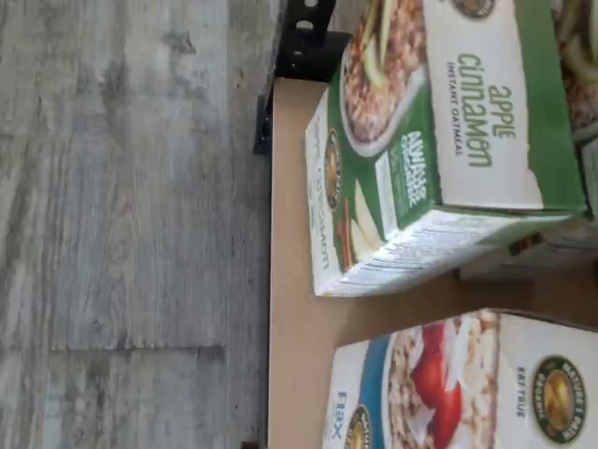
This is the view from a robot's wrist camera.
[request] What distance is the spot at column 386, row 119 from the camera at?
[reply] 24.7 cm
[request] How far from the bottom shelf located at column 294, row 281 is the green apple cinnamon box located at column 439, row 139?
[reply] 20.6 cm
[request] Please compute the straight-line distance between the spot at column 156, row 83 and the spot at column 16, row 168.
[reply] 13.9 cm
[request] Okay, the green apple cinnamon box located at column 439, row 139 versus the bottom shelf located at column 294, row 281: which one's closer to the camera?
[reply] the green apple cinnamon box
